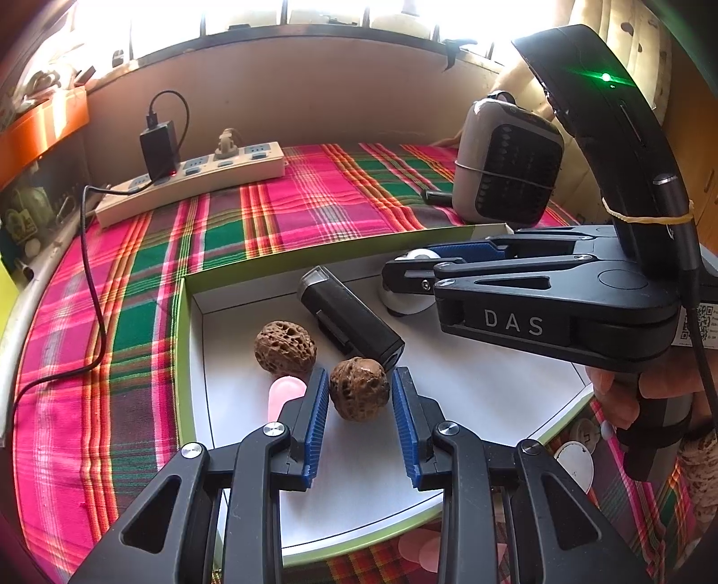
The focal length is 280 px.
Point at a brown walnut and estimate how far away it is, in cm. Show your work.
Position in the image: (285, 346)
Edge pixels: (253, 346), (316, 355)
Size in the image = √((316 − 253)² + (355 − 346)²) = 64 px
True size ≈ 3.0 cm
Depth = focal length × true size ÷ size in the image = 280 × 3.0 ÷ 64 = 13.1 cm
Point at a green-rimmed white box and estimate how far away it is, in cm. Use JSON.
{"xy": [184, 360], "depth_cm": 10.9}
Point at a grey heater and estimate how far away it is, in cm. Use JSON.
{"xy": [507, 175], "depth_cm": 21.0}
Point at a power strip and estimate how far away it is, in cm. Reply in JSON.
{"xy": [189, 184], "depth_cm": 24.8}
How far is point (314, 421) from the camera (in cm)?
8.5
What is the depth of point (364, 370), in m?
0.113
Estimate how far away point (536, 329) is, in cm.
6.6
